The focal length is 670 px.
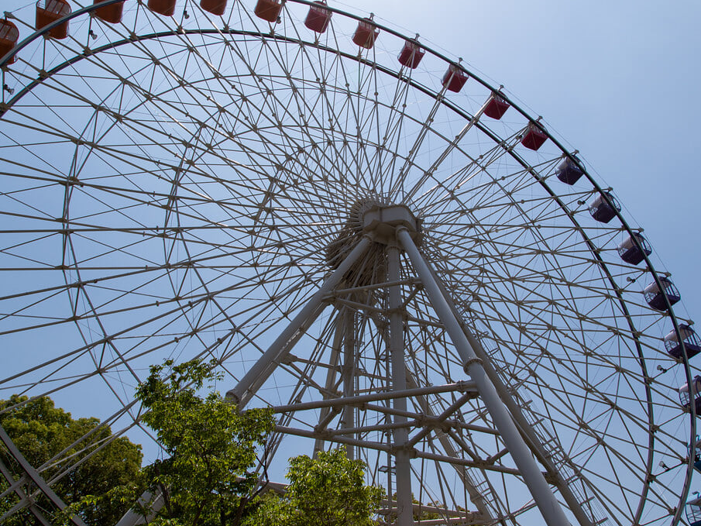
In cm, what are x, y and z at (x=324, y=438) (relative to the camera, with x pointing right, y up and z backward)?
(-60, -413, -1584)

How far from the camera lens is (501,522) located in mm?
19561

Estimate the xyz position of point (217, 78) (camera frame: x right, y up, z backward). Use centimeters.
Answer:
(-402, 557, -2035)

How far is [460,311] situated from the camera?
2186cm

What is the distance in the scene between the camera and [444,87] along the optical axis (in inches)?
938

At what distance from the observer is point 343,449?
41.8ft

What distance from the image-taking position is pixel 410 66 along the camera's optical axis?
76.6ft

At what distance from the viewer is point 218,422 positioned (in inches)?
412

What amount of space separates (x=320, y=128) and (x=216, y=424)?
1299 cm

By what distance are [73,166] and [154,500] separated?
363 inches

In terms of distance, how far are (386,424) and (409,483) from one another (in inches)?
54.6

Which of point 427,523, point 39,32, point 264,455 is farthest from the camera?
point 427,523

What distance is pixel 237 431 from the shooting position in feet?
35.3

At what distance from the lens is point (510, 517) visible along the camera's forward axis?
1970cm

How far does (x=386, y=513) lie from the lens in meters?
19.2

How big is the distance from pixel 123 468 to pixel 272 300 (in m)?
12.6

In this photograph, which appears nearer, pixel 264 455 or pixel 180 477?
pixel 180 477

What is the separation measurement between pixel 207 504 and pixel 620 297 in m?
18.6

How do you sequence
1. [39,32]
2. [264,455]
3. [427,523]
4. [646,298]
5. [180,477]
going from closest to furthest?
[180,477]
[264,455]
[39,32]
[427,523]
[646,298]

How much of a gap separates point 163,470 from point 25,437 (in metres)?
18.2

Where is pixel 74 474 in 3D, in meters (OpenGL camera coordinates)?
(-10.95, -8.40, -26.87)

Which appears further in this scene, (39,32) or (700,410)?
(700,410)

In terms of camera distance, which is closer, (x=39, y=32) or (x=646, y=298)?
(x=39, y=32)
